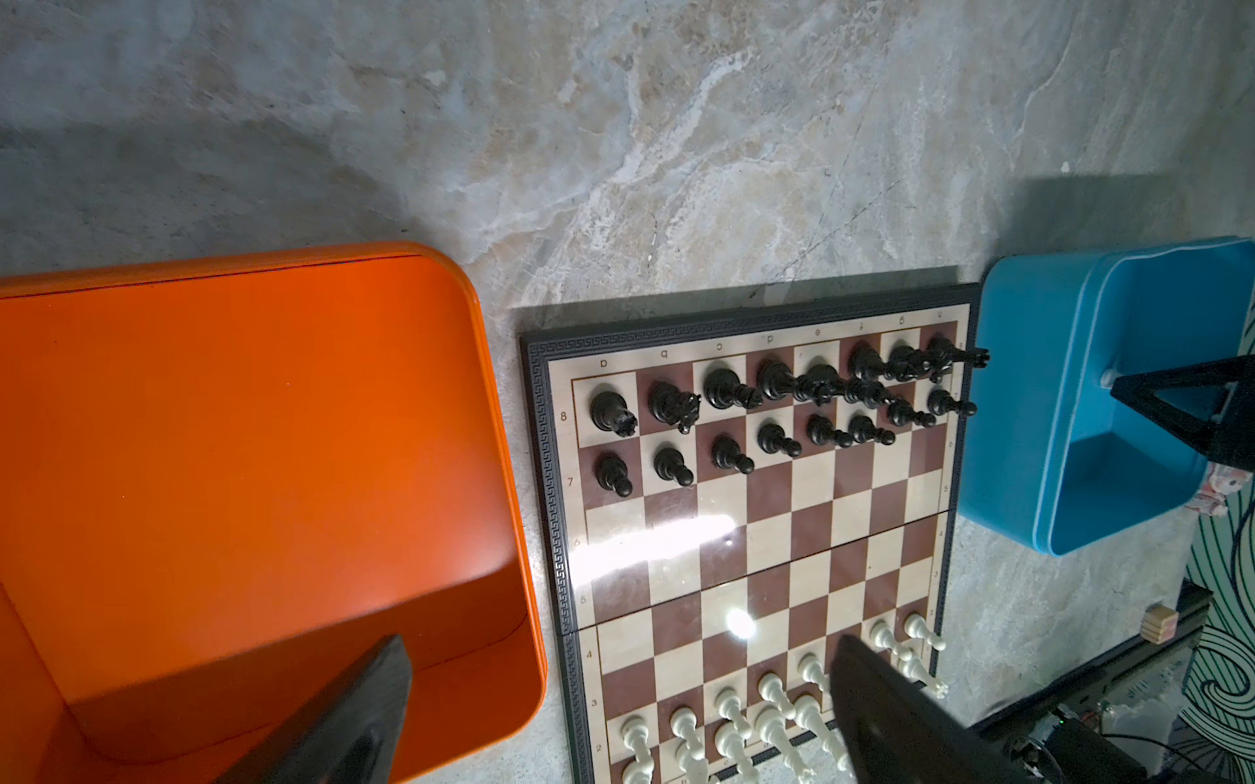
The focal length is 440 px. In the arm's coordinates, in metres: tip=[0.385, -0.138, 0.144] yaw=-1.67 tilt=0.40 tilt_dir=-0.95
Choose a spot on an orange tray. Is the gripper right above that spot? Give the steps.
Orange tray: pixel (237, 441)
Where the gripper would land: (533, 464)
Offset right in the image ≈ -0.115 m
Offset up in the image ≈ 0.019 m
Image right, in the arm's axes = (cos(yaw), sin(yaw)) = (cos(-1.67), sin(-1.67)) = (-0.099, -0.995)
Image up, in the arm's axes = (-sin(yaw), cos(yaw)) = (0.995, -0.099)
Move = offset right × image right + offset up × image up = -0.115 × (-0.099, -0.995) + 0.019 × (0.995, -0.099) = (0.030, 0.113) m
New position = tip + move = (0.385, -0.138) + (0.030, 0.113) = (0.415, -0.025) m
Distance to move = √(0.030² + 0.113²) = 0.117 m
Lined up (within 0.02 m)? 0.117 ≥ 0.02, so no
